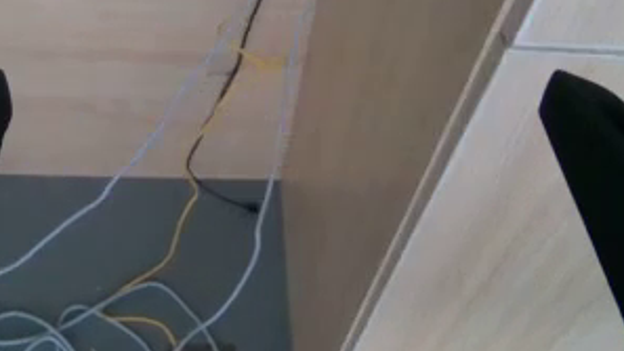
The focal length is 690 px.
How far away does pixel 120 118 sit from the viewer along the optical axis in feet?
3.909

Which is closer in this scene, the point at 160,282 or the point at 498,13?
the point at 498,13

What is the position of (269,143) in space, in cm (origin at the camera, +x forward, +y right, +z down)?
(127.4, -7.4, -5.6)

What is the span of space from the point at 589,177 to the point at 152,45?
3.303 feet

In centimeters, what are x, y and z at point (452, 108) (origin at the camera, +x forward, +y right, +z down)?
(51.2, 10.0, -4.8)

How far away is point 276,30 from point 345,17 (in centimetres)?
23.3

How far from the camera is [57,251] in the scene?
121.1 cm

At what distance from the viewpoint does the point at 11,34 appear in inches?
40.21

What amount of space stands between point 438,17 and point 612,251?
45.6cm

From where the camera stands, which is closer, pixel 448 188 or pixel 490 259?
pixel 448 188

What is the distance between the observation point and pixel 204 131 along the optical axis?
123.5 cm

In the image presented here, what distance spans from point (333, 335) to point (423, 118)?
40.3cm

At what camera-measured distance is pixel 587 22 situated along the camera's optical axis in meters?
0.400

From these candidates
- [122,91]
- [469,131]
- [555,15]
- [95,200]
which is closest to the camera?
[555,15]

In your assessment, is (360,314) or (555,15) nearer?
(555,15)

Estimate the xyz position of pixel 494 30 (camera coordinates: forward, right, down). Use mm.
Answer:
(444, 112, -89)

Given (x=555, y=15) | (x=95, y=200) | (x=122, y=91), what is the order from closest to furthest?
(x=555, y=15) < (x=122, y=91) < (x=95, y=200)

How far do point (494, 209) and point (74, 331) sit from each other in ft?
2.715

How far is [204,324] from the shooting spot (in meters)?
1.180

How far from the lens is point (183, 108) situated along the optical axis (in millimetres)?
1179

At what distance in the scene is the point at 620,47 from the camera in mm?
408

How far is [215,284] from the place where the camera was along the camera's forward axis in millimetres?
1222

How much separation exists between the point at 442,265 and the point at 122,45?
65.0 centimetres
